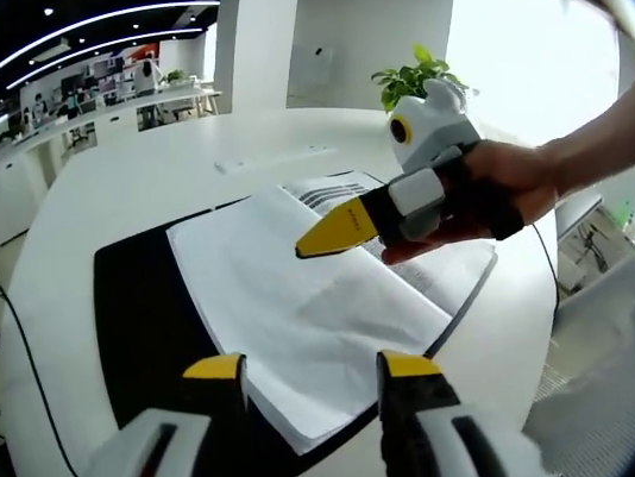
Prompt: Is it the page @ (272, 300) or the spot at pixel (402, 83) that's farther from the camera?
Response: the spot at pixel (402, 83)

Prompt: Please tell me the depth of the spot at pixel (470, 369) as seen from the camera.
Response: Around 17.9 centimeters.

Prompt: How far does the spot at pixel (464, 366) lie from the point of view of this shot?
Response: 18.1 centimeters.

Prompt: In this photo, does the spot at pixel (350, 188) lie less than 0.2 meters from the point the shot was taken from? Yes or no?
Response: No

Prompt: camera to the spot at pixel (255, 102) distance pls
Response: Roughly 257.6 centimeters from the viewpoint.

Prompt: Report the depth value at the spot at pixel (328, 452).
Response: Depth: 12.4 centimeters.

